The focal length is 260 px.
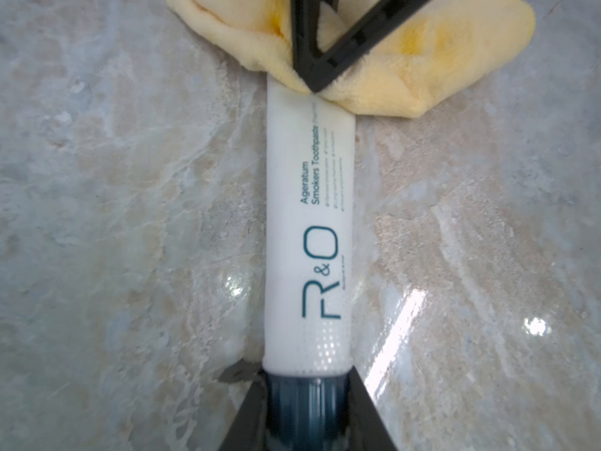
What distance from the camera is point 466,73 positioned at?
0.404ft

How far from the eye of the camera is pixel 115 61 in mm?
129

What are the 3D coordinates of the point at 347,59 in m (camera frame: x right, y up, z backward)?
(0.019, 0.061, -0.100)

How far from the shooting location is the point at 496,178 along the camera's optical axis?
13.6 centimetres

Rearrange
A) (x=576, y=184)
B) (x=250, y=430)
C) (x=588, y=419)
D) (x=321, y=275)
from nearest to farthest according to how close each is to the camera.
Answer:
(x=250, y=430) < (x=321, y=275) < (x=588, y=419) < (x=576, y=184)

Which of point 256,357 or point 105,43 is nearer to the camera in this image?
point 256,357

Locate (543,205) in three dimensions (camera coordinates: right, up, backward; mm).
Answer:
(132, 10, -134)

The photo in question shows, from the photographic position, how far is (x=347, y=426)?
0.255 feet

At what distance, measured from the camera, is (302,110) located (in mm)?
114

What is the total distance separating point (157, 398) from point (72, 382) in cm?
3.0

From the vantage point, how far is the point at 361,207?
122mm

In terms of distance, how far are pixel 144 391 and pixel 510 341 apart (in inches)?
6.05

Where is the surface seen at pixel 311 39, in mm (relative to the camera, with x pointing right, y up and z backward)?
(5, 71, -105)

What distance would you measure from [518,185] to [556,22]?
135mm

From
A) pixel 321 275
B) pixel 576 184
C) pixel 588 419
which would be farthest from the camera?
pixel 576 184

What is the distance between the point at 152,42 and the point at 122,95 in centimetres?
3.2

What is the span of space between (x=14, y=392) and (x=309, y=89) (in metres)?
0.15

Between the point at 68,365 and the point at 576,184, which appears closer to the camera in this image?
the point at 68,365

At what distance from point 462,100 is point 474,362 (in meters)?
0.13

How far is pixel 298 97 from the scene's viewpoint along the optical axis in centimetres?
11.6

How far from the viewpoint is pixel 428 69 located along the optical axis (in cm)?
12.1

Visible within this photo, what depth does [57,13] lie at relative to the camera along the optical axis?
13.2 cm

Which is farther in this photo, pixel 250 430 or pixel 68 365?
pixel 68 365
